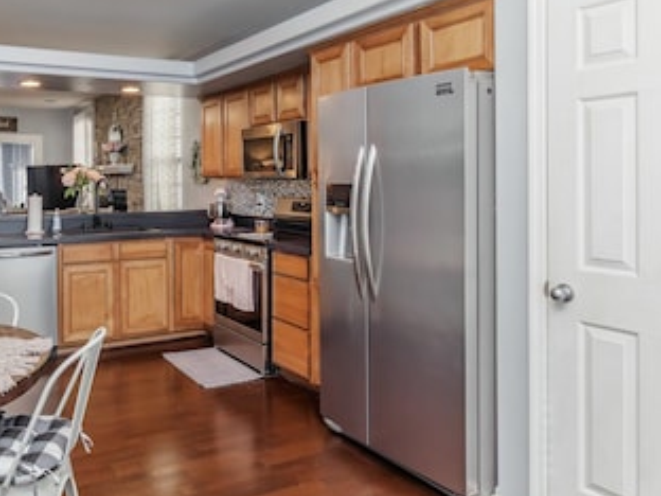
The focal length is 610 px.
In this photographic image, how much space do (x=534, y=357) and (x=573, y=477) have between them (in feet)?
1.40

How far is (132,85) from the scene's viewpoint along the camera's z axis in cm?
453

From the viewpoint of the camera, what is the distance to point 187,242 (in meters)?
4.92

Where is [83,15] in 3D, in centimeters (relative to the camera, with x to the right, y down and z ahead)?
(-183, -173, 414)

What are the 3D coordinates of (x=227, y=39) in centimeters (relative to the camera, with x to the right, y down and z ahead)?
(-90, -183, 514)

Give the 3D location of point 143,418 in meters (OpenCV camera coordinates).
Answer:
(-1.05, 0.95, 3.36)

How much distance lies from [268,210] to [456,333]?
107 inches

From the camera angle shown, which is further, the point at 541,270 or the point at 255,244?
the point at 255,244

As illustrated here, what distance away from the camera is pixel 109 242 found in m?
4.51

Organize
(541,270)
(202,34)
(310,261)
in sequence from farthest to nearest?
(202,34), (310,261), (541,270)

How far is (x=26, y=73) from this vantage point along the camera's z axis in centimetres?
367

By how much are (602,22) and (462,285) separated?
1.07m

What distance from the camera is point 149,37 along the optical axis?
4929 mm

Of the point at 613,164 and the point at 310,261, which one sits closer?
the point at 613,164

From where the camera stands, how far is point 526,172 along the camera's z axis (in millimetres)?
2558

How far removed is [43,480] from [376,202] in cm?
183

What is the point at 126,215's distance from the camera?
205 inches

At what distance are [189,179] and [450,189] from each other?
387cm

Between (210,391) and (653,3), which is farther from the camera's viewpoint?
(210,391)

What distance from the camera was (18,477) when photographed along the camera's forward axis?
173cm

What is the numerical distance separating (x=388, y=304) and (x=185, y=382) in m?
1.72

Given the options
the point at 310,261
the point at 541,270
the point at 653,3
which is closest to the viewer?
the point at 653,3

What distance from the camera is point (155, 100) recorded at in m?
6.72
